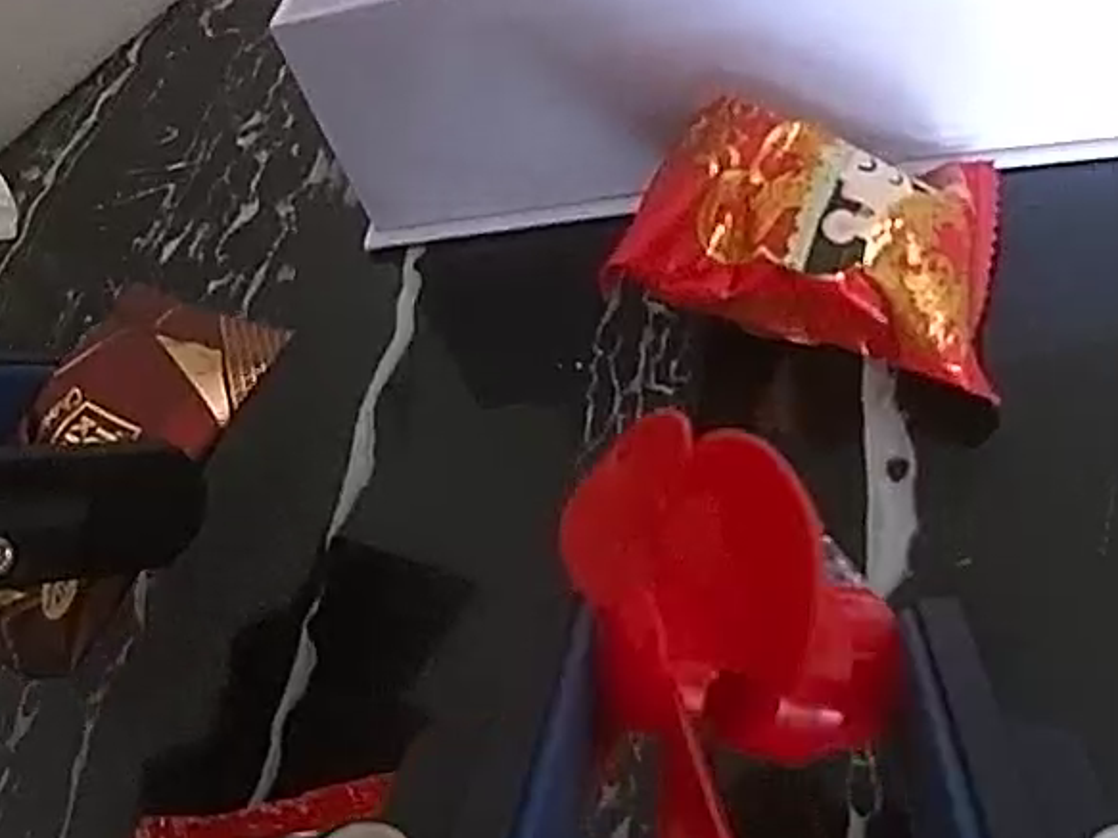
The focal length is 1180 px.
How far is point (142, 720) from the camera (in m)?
0.181
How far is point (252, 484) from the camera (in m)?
0.213
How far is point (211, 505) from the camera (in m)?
0.211
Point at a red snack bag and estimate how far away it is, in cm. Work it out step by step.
Pixel: (771, 225)
Opposite edges: (650, 181), (988, 282)
Apparent size = √((988 − 650)² + (282 − 181)²) = 353 px
Physical size ≈ 5.8 cm
Depth = focal length × physical size ÷ apparent size = 1180 × 5.8 ÷ 353 = 19.4 cm
